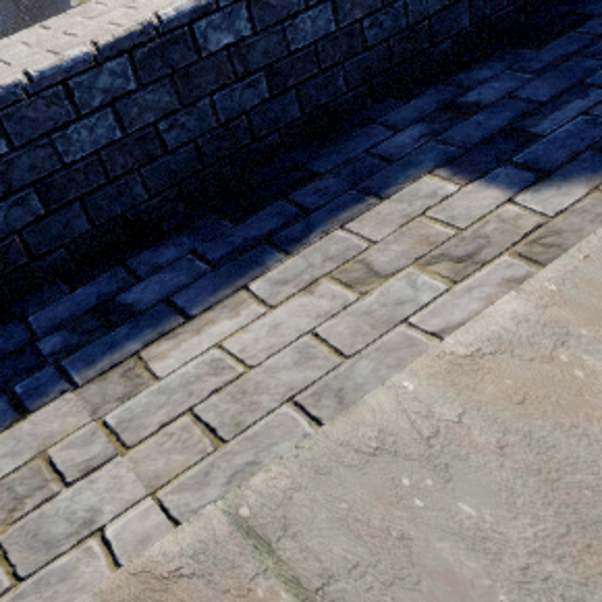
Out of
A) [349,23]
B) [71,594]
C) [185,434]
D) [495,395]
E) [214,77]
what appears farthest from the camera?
[349,23]

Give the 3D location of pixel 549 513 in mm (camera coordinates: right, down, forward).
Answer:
(324, 280, 839)

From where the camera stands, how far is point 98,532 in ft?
7.66

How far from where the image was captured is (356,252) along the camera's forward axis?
11.2 ft

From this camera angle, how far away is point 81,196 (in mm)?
3803

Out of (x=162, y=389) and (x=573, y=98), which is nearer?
(x=162, y=389)

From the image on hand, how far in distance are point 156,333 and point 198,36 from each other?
1.72 m

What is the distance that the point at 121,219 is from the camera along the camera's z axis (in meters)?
3.99

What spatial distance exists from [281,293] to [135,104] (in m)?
1.41

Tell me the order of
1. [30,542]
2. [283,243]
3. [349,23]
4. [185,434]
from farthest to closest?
[349,23] → [283,243] → [185,434] → [30,542]

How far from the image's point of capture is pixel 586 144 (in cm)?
373

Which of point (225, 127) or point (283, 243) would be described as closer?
point (283, 243)

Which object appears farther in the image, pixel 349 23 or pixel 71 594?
pixel 349 23

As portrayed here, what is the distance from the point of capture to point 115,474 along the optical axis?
2503 millimetres

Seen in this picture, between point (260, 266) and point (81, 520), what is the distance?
1.61m

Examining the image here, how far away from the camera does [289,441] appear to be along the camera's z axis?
2.46 meters

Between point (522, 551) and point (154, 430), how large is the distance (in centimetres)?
211

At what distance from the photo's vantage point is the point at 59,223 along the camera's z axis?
3.78 m

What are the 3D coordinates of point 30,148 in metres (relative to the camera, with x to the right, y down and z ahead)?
(-1.40, -0.76, 3.56)

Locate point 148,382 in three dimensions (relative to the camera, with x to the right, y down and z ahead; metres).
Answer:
(-0.69, 0.39, 2.97)

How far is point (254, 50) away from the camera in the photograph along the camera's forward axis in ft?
13.5

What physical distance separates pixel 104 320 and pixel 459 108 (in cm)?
260

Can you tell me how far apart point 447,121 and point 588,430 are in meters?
3.67
